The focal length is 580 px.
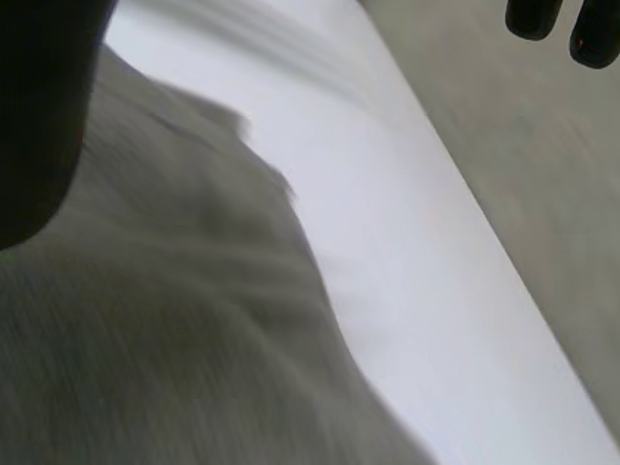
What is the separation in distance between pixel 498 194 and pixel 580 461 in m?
0.30

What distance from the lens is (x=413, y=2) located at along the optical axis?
800 mm

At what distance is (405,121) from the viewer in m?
0.68

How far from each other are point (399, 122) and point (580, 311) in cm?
28.6

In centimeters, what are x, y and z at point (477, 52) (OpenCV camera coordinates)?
(21.7, -23.3, 72.0)

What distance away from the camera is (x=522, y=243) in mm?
652

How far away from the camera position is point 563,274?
2.025 ft

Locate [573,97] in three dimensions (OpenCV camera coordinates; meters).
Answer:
(0.301, -0.153, 0.630)

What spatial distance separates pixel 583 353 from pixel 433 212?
219 millimetres

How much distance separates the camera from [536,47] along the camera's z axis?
2.184ft

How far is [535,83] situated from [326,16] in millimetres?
267

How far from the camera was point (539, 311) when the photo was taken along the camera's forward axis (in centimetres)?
62.5

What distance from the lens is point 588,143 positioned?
0.61 m

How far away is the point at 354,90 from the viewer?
24.33 inches

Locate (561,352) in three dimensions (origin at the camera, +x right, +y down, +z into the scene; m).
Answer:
(0.265, 0.126, 0.601)

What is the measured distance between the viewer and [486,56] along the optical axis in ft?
2.33

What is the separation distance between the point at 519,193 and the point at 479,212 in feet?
0.17

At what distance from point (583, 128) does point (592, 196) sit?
0.257ft
